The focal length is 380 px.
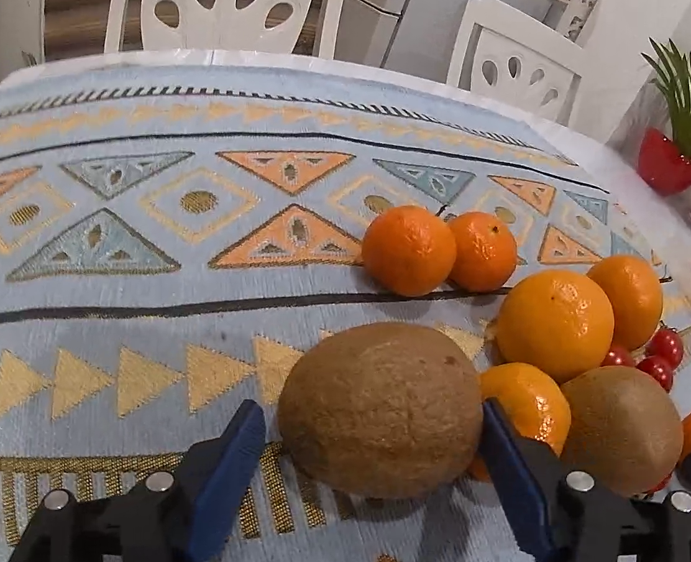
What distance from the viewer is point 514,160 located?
326mm

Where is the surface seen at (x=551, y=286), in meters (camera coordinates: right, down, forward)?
(0.090, 0.001, 0.151)

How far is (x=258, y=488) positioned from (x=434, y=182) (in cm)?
21.9

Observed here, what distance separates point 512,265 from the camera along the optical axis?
185 millimetres

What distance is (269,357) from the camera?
14.1 cm

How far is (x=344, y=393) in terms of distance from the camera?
9.5cm

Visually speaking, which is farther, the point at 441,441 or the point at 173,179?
the point at 173,179

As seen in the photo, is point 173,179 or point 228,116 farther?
point 228,116

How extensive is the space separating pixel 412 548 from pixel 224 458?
7.4 centimetres

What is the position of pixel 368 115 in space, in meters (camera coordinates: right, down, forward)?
(0.017, -0.136, 0.297)

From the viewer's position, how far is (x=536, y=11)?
90.0 cm

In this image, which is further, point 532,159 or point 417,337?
point 532,159

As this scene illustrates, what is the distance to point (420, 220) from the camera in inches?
6.38

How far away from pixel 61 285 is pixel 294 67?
0.350m

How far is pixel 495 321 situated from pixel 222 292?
0.134 metres

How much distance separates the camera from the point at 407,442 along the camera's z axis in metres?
0.091

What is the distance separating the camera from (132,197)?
0.175 meters

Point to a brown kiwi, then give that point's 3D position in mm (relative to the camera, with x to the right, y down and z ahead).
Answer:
(381,409), at (9, 32, 93)
